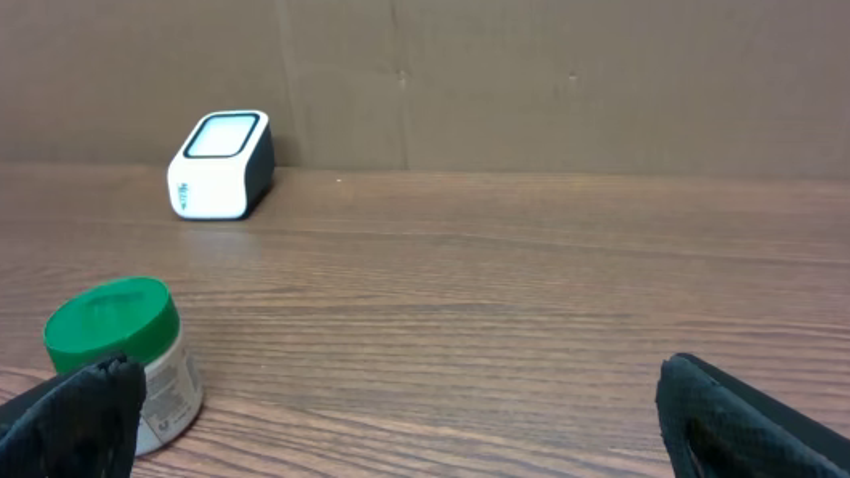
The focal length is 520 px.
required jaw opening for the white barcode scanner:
0.111 m
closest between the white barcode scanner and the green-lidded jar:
the green-lidded jar
